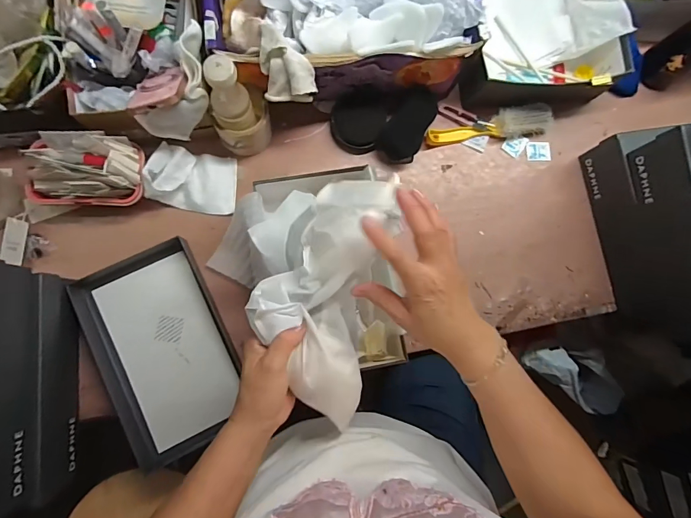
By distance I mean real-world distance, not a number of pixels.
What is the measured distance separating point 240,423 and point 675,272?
2.163ft

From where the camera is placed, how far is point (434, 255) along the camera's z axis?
36.5 centimetres

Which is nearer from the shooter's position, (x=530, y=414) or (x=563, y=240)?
(x=530, y=414)

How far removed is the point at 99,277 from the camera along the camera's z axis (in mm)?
614

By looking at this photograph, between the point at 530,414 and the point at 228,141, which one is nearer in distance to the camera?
the point at 530,414

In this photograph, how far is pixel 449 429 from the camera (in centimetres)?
60.8

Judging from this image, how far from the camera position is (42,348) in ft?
1.713

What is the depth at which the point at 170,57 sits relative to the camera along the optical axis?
60.9 cm

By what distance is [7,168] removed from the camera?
0.630 meters

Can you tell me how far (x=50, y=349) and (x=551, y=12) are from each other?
95.6 centimetres

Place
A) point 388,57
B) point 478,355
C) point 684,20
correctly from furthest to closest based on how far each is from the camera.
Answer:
point 684,20 → point 388,57 → point 478,355

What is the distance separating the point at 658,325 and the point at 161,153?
104.6cm

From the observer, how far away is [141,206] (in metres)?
0.658

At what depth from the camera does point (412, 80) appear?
2.096ft

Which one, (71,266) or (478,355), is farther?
(71,266)

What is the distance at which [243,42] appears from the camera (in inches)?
22.71

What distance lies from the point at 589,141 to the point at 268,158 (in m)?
0.584

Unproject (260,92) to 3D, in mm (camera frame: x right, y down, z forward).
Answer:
(-127, -249, 587)

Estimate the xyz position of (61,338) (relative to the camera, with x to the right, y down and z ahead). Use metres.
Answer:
(-0.408, 0.114, 0.562)

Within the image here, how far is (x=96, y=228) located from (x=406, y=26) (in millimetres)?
576

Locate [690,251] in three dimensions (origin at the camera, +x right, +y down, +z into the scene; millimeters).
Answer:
(478, -11, 568)

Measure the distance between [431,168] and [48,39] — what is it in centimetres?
60.8

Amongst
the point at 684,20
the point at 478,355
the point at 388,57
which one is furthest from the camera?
the point at 684,20
